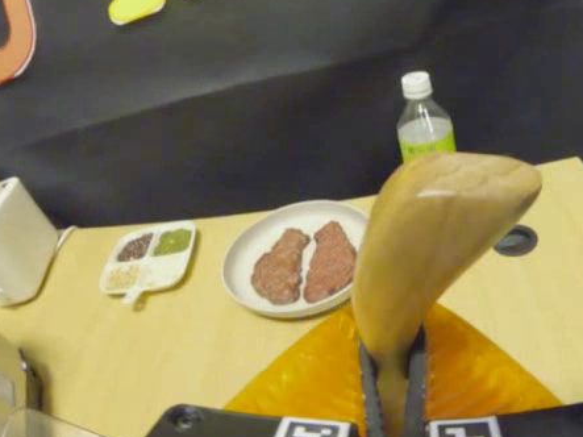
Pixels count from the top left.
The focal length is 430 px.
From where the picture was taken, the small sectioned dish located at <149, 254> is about 63 centimetres away.
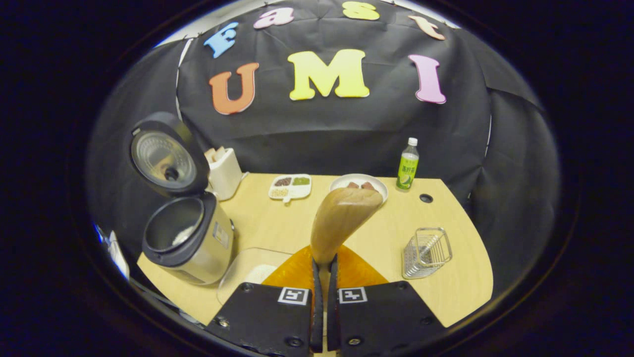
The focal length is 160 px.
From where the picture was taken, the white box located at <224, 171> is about 50 centimetres away.
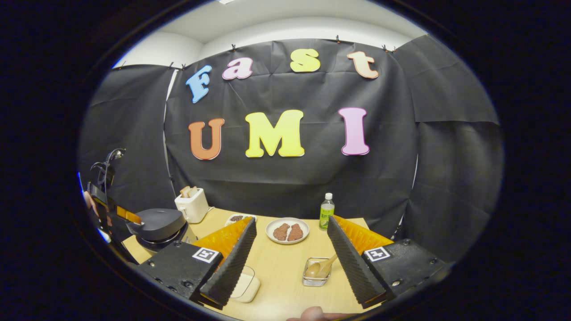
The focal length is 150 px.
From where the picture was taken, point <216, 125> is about 83 centimetres away.
